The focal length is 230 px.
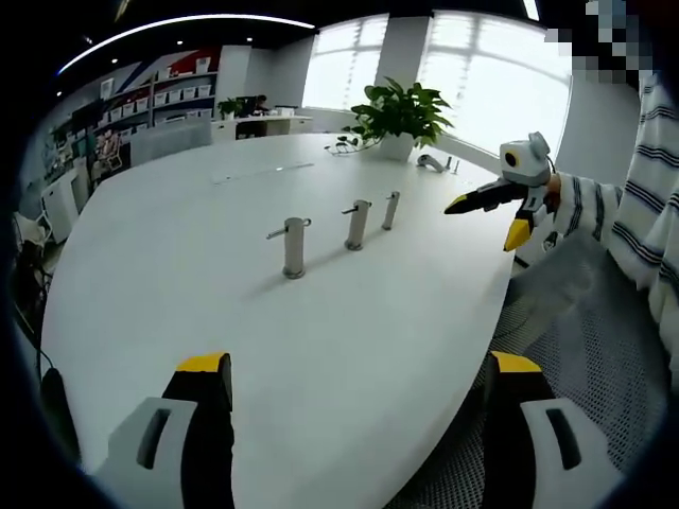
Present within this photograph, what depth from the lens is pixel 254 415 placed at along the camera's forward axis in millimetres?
121

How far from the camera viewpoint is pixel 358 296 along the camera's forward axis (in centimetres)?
23.6

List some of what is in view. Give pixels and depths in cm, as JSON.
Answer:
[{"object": "pins", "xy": [292, 247], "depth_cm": 21.8}]

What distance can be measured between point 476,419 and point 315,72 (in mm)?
4513

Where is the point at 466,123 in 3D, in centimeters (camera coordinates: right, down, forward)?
(121.9, -148.0, 189.8)

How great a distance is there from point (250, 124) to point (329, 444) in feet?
13.556

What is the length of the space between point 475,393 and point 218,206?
1.517 ft

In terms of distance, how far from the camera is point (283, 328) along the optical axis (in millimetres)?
189

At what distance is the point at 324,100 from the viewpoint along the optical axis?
3.088 m

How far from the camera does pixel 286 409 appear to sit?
13.1cm

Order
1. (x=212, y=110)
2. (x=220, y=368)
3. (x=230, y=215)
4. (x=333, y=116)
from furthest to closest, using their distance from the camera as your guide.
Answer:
1. (x=212, y=110)
2. (x=333, y=116)
3. (x=230, y=215)
4. (x=220, y=368)

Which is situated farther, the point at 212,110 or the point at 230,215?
the point at 212,110

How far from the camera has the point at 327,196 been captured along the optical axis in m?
0.432

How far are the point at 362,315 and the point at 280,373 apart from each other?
0.098 metres

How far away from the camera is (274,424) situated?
119 millimetres

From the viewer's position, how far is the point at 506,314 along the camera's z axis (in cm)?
26.6

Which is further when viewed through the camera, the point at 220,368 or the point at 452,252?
the point at 452,252

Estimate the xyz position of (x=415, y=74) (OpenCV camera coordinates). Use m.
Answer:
(0.727, -2.208, 1.935)
